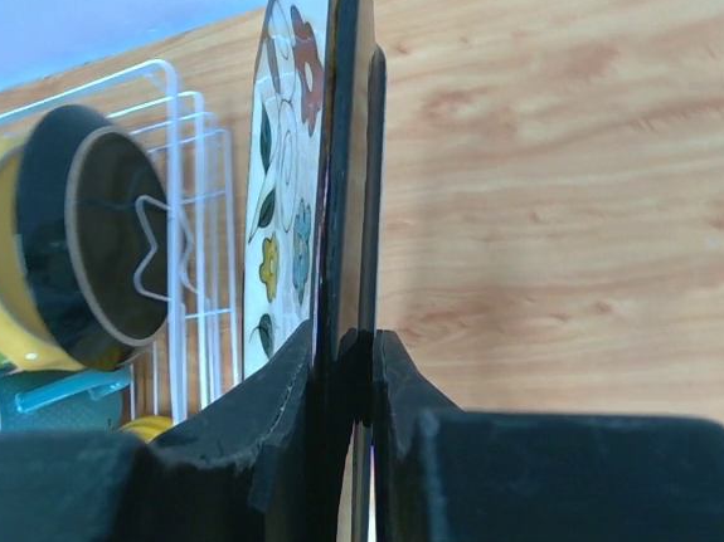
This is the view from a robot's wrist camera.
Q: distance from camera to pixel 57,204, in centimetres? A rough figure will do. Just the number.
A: 33
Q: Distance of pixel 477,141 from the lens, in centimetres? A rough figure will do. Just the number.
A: 44
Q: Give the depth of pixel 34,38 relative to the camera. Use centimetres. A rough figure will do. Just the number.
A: 59
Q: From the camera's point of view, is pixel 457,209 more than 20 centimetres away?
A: yes
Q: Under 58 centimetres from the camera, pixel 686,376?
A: yes
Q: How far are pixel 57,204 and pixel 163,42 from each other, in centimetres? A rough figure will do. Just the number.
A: 33
